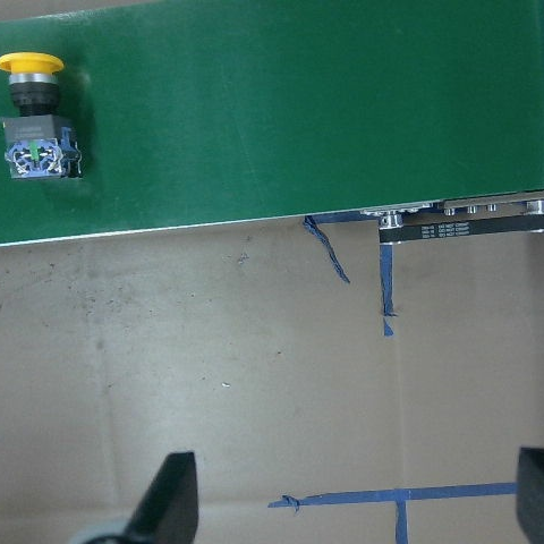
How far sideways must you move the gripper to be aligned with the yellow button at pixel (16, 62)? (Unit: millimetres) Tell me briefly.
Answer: From here, 208 mm to the left.
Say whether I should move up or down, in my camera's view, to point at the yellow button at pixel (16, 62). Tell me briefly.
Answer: Direction: up.
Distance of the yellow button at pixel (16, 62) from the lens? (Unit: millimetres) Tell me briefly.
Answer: Roughly 343 mm from the viewpoint.
